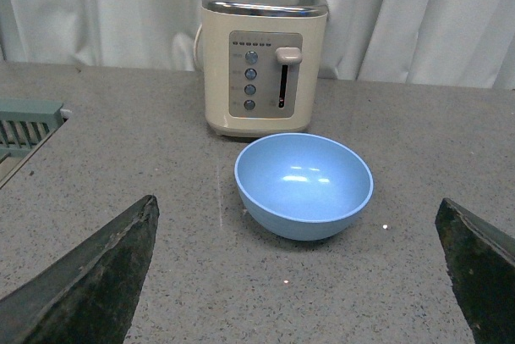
Input: Would going 400 mm forward take the gripper's fingertips beyond the blue bowl at pixel (304, 185)? True or false?
Output: true
Input: Is the cream toaster located right of the jaws in this frame? True or false?
Output: false
Input: Starting from the cream toaster, which way in the image do you go to reach the blue bowl at pixel (304, 185): up or down?
Output: down
Input: Will the fingertips stop short of the cream toaster if the gripper is pushed forward 800 mm? True or false?
Output: false
